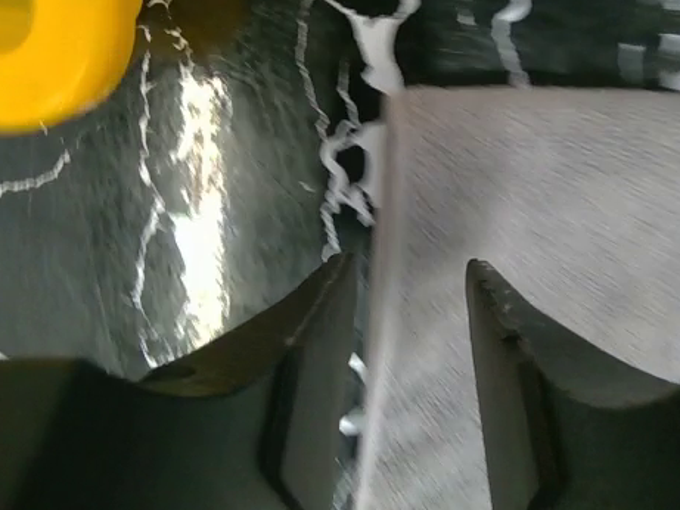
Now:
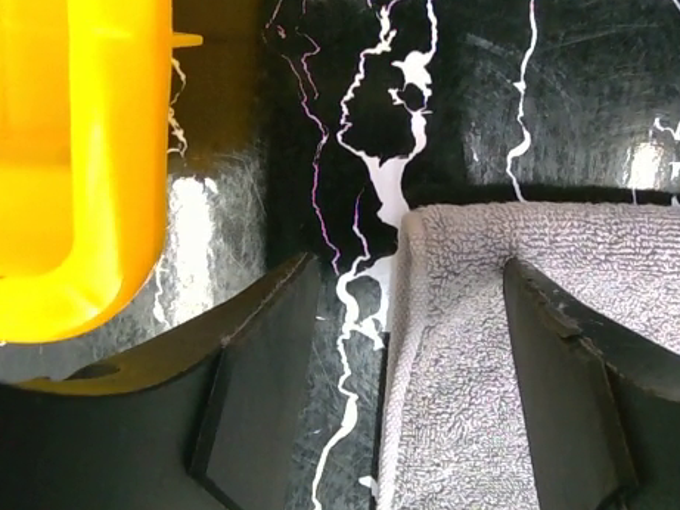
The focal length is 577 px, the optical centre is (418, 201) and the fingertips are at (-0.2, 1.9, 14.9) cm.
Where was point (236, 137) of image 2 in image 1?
out of view
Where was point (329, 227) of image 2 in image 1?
[318, 91]
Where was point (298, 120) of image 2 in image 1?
out of view
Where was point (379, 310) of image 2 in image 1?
[368, 182]
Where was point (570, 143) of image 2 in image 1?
[568, 10]
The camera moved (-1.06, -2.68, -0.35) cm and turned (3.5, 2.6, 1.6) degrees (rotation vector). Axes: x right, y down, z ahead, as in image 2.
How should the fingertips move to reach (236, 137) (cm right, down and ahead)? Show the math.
In image 1: out of view, so can't triangulate
Depth ≈ 15.0 cm
Right of the camera = (x - centre x) × depth / focal length = (236 - 418) × 15.0 / 577 = -4.7 cm
Down from the camera = (y - centre y) × depth / focal length = (137 - 201) × 15.0 / 577 = -1.7 cm
Offset = (right, down, depth) - fingertips = (-4.7, -1.7, 15.0) - (-0.2, 1.9, 14.9) = (-4.5, -3.6, 0.1) cm
Would closing now pinch that exact spot? no
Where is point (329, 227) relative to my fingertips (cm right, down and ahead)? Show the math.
In image 1: (318, 91)
Lens distortion: small
With the camera's turn undone = (318, 91) rotated by (-3.5, -2.6, -1.6) degrees = (289, 130)
Disparity in y = 130 - 227 = -97 px
Pixels from centre = 130 - 201 = -71 px
Depth = (focal length × move down - pixels from centre × move ahead) / disparity = (577 × (-2.68) - (-71) × (-0.35)) / (-97) = (-1546.36 - 24.85) / (-97) = -1571.21 / (-97) = 16.2 cm
Right of the camera = (x - centre x) × depth / focal length = (329 - 418) × 16.2 / 577 = -2.5 cm
Down from the camera = (y - centre y) × depth / focal length = (227 - 201) × 16.2 / 577 = 0.7 cm
Offset = (right, down, depth) - fingertips = (-2.5, 0.7, 16.2) - (-0.2, 1.9, 14.9) = (-2.3, -1.2, 1.3) cm
Would closing now pinch that exact spot? no
